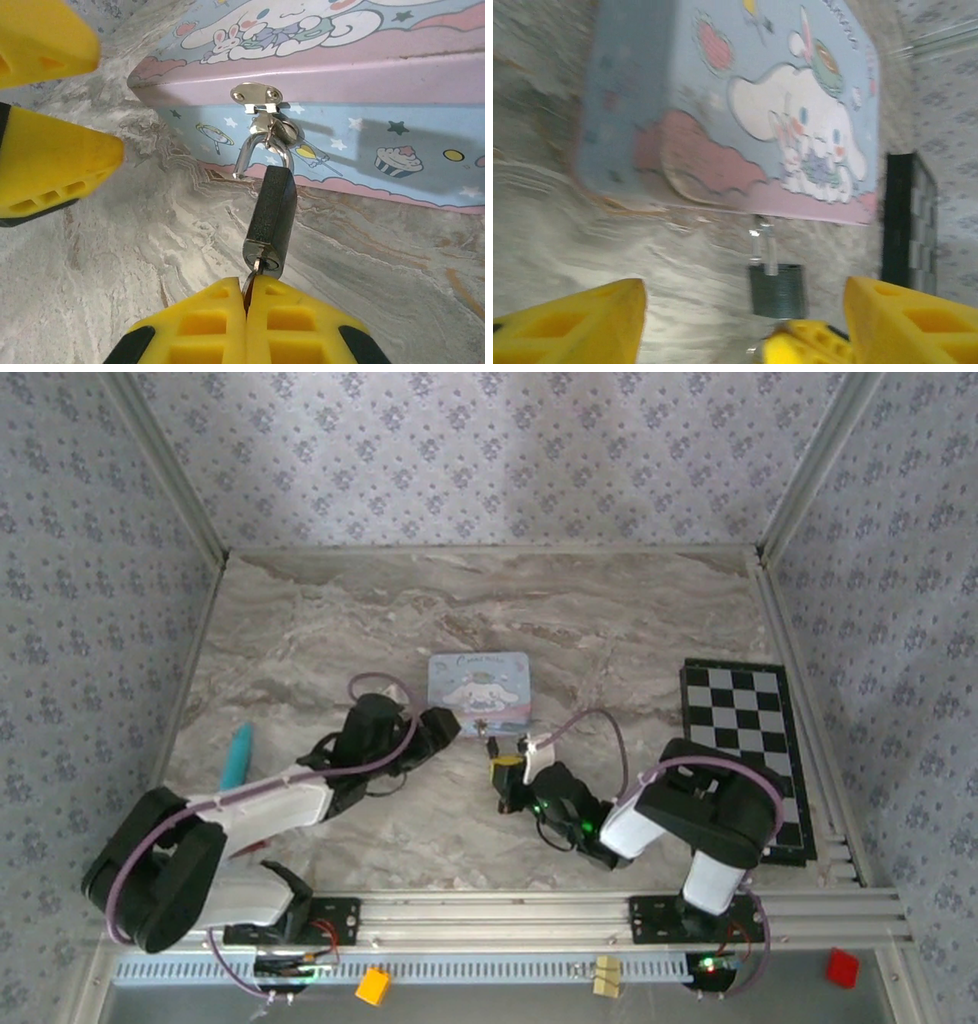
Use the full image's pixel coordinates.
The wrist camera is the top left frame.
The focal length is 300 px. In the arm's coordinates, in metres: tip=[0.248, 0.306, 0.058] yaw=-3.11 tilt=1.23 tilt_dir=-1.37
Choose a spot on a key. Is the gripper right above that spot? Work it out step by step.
Key: pixel (256, 269)
Spot straight below the gripper: (291, 329)
Error right in the picture ≈ 0.007 m, ignoring height (the point only appears left of the landing spot because of the viewpoint)
Error up in the picture ≈ 0.004 m
Picture right, in the arm's axes = (cos(yaw), sin(yaw)) = (cos(-3.11), sin(-3.11)) = (-1.000, -0.032)
Picture up, in the arm's axes = (-sin(yaw), cos(yaw)) = (0.032, -1.000)
Move = error right * picture right + error up * picture up = 0.007 * (-1.000, -0.032) + 0.004 * (0.032, -1.000) = (-0.007, -0.004) m
New position = tip + move = (0.248, 0.306) + (-0.007, -0.004) = (0.241, 0.302) m
Distance to move = sqrt((-0.007)^2 + (-0.004)^2) = 0.008 m
Lined up (within 0.02 m)? 0.008 < 0.02, so yes
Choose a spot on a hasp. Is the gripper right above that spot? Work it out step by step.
Hasp: pixel (256, 94)
Spot straight below the gripper: (291, 329)
Error right in the picture ≈ 0.019 m, ignoring height (the point only appears left of the landing spot because of the viewpoint)
Error up in the picture ≈ 0.063 m
Picture right, in the arm's axes = (cos(yaw), sin(yaw)) = (cos(-3.11), sin(-3.11)) = (-1.000, -0.032)
Picture up, in the arm's axes = (-sin(yaw), cos(yaw)) = (0.032, -1.000)
Move = error right * picture right + error up * picture up = 0.019 * (-1.000, -0.032) + 0.063 * (0.032, -1.000) = (-0.017, -0.064) m
New position = tip + move = (0.248, 0.306) + (-0.017, -0.064) = (0.231, 0.242) m
Distance to move = sqrt((-0.017)^2 + (-0.064)^2) = 0.066 m
Lined up (within 0.02 m)? 0.066 >= 0.02, so no
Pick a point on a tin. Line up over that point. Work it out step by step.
Tin: pixel (364, 143)
Spot straight below the gripper: (291, 329)
Error right in the picture ≈ 0.050 m
Error up in the picture ≈ 0.047 m
Picture right, in the arm's axes = (cos(yaw), sin(yaw)) = (cos(-3.11), sin(-3.11)) = (-1.000, -0.032)
Picture up, in the arm's axes = (-sin(yaw), cos(yaw)) = (0.032, -1.000)
Move = error right * picture right + error up * picture up = 0.050 * (-1.000, -0.032) + 0.047 * (0.032, -1.000) = (-0.048, -0.049) m
New position = tip + move = (0.248, 0.306) + (-0.048, -0.049) = (0.200, 0.257) m
Distance to move = sqrt((-0.048)^2 + (-0.049)^2) = 0.069 m
Lined up before the move (within 0.02 m)? 0.069 >= 0.02, so no
